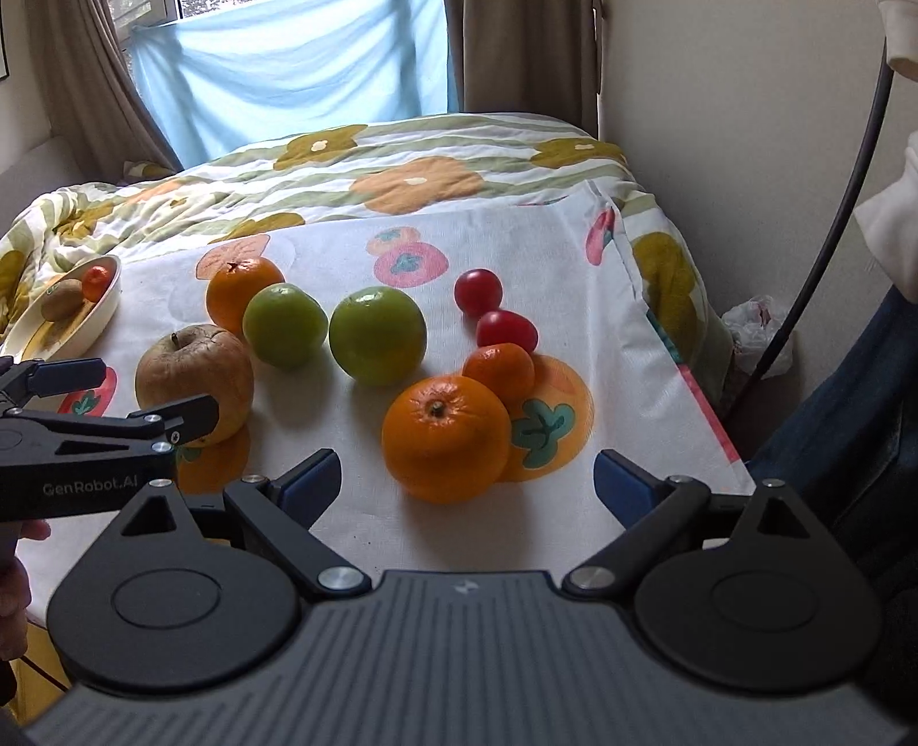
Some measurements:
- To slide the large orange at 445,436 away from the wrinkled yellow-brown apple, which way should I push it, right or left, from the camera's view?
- right
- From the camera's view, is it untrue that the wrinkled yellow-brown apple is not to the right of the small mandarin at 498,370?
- no
